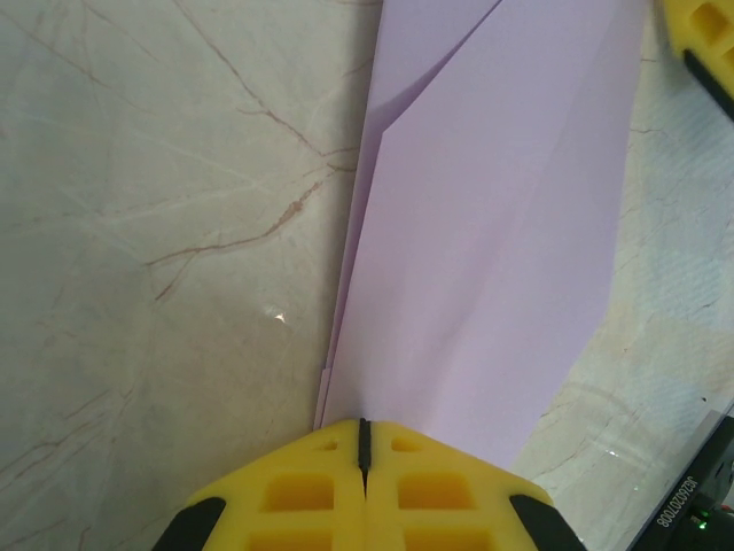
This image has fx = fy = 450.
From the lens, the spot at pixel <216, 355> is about 7.1 cm away.
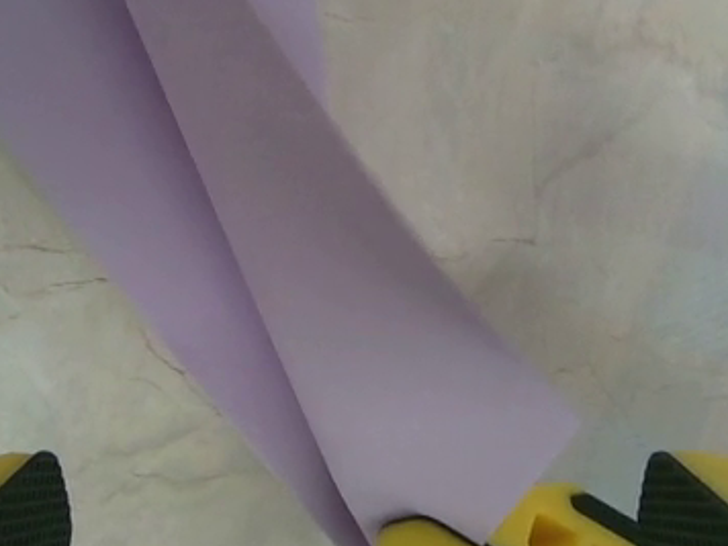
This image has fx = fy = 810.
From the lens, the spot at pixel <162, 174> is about 14.6 cm away.
